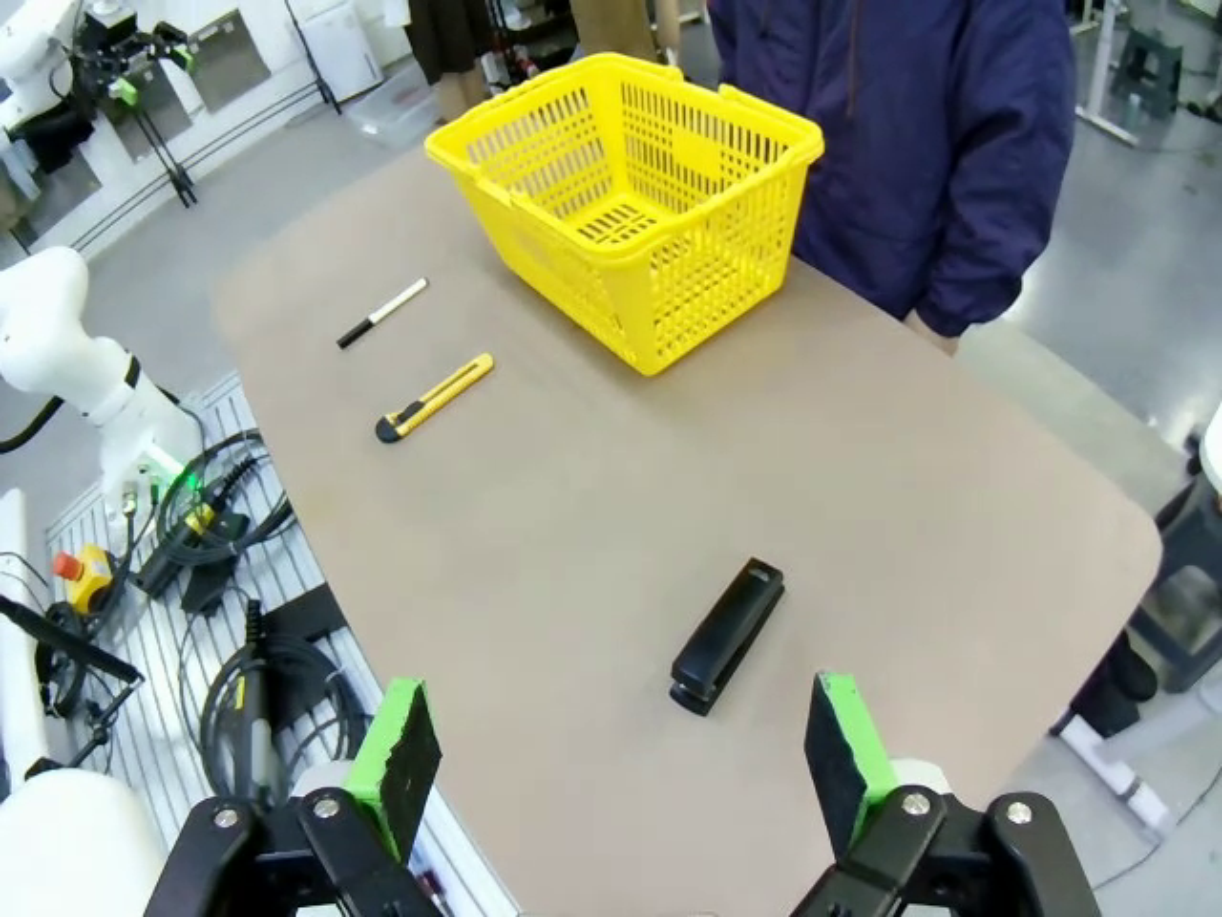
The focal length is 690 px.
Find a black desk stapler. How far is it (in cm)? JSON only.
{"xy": [701, 669], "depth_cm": 45.6}
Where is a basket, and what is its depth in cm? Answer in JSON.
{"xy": [638, 191], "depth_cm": 82.2}
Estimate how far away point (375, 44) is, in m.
3.42
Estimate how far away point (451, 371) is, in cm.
72.8
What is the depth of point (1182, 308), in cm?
170.5
